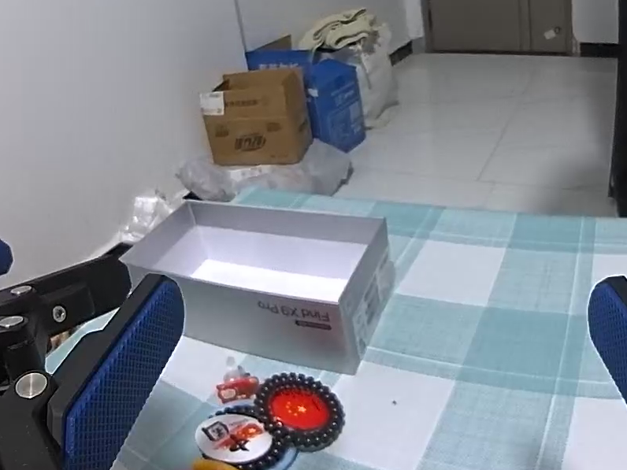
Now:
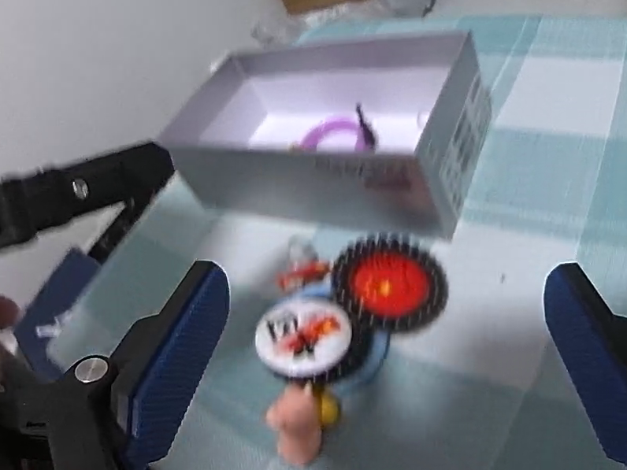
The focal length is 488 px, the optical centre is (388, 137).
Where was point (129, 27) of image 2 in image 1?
[69, 140]
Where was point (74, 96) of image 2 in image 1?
[7, 191]
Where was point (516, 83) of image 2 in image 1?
[416, 260]
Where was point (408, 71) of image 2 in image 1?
[332, 242]
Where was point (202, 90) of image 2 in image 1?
[159, 226]
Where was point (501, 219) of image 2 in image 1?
[395, 361]
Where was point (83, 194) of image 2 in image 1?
moved
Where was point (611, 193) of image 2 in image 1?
[483, 347]
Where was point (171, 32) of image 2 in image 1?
[105, 156]
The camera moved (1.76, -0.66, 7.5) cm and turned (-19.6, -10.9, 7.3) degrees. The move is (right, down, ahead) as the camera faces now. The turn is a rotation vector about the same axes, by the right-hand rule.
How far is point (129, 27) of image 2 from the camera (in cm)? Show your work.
In image 1: (69, 140)
Lens distortion: too large to triangulate
Estimated depth ≈ 95.7 cm
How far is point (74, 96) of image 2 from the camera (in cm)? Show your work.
In image 1: (7, 191)
Lens distortion: too large to triangulate
Estimated depth ≈ 86.9 cm
